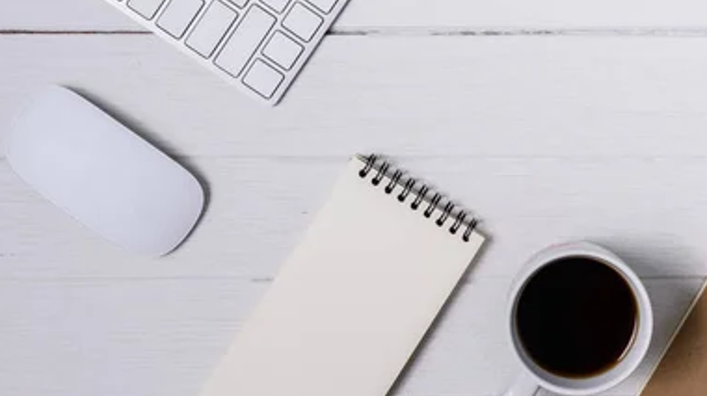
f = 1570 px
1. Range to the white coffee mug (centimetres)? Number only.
81.6
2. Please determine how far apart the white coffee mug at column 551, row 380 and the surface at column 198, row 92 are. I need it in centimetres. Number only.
25.0
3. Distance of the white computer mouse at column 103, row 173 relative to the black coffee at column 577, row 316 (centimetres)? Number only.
26.4
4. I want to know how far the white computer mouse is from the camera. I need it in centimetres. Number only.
83.5
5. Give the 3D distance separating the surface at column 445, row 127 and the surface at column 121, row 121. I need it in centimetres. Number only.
17.8
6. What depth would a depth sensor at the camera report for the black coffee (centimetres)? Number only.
83.5
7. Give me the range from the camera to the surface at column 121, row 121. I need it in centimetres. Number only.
86.2
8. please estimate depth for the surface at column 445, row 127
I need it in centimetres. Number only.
86.8
